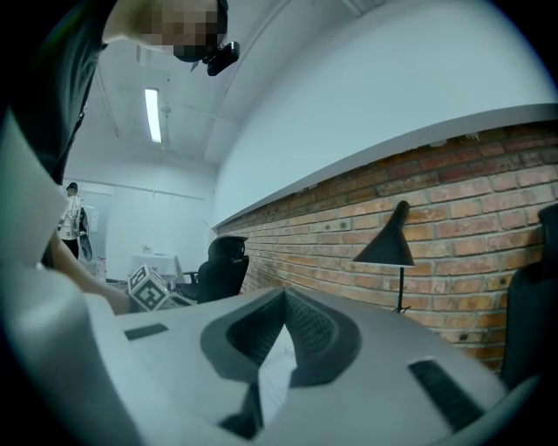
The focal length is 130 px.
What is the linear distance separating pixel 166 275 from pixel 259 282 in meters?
2.151

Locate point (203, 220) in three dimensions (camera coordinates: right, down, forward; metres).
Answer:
(-1.844, -0.025, 2.879)

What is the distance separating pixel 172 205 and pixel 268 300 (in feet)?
11.500

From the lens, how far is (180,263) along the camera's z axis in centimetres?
243.8

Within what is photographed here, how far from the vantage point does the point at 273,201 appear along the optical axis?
41.91 inches

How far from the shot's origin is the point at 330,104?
1.622 ft

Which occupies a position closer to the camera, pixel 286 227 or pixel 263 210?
pixel 286 227

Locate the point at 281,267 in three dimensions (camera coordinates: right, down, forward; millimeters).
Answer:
(2, 319, 883)

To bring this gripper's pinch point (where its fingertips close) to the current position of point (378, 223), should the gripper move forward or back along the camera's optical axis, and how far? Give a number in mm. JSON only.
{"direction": "forward", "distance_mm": 332}

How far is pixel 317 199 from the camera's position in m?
0.700

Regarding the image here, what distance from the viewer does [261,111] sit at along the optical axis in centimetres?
125.4

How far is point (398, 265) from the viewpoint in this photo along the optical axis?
0.605 feet

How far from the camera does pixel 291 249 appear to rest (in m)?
0.821

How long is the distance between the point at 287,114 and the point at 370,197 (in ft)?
2.686

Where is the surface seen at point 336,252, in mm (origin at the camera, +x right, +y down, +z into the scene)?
(258, 140, 571)

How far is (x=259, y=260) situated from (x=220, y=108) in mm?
2360

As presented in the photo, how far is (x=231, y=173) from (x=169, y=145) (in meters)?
2.297

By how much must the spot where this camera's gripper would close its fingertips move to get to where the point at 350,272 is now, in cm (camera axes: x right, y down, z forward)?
(30.5, 16.2, 39.6)

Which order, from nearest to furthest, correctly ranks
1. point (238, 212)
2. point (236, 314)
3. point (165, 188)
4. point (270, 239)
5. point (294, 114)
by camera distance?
1. point (236, 314)
2. point (294, 114)
3. point (270, 239)
4. point (238, 212)
5. point (165, 188)

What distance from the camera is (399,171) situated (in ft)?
1.241

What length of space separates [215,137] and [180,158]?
52.28 inches

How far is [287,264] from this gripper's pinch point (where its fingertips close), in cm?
76.6

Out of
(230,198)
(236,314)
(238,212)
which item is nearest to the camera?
(236,314)

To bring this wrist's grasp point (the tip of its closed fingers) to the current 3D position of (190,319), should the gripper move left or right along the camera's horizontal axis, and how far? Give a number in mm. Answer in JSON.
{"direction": "left", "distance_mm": 40}

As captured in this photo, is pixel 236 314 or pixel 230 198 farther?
pixel 230 198

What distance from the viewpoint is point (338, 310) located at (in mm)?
67
